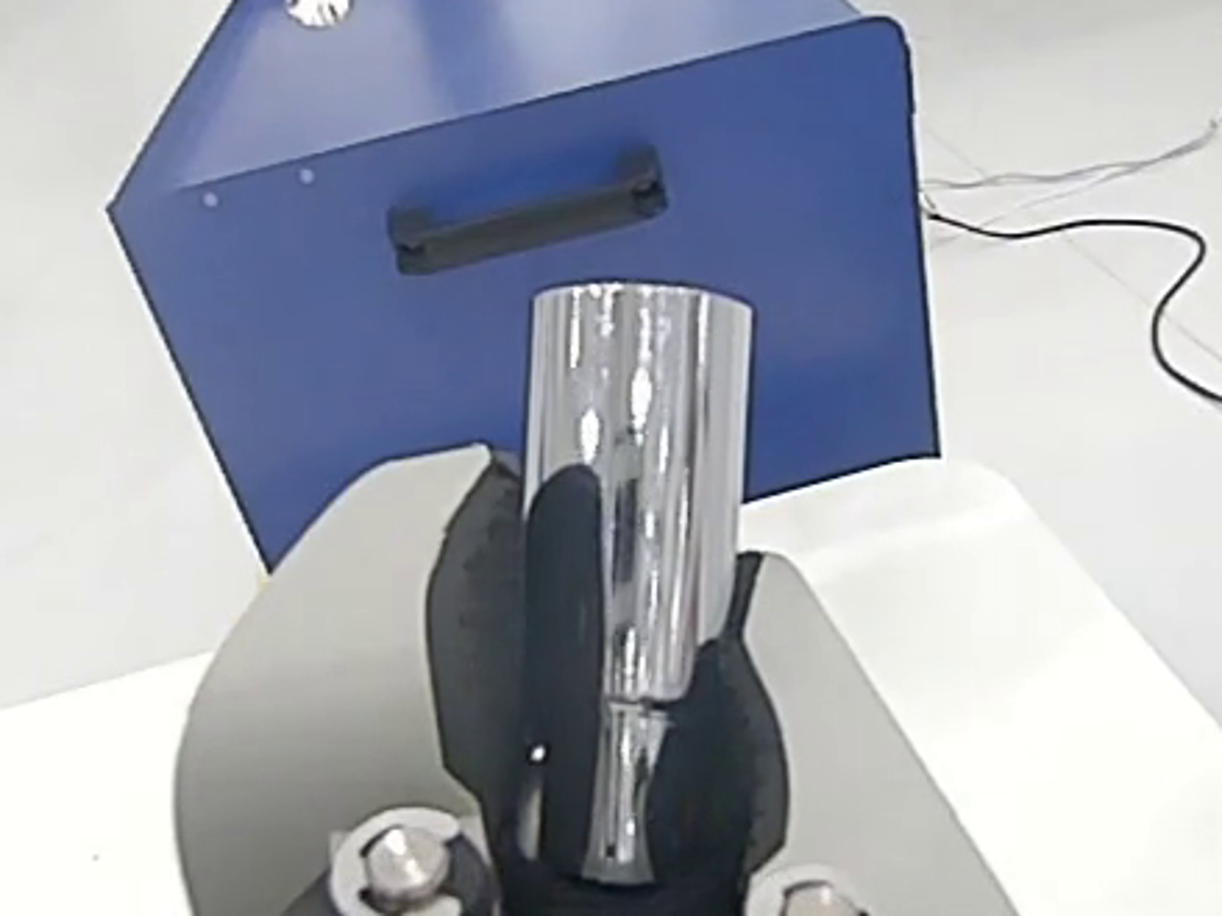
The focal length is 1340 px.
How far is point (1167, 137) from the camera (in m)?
2.519
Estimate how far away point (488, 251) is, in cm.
66.8
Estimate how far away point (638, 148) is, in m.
0.671
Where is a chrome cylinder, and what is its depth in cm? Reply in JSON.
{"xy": [636, 368], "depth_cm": 11.4}
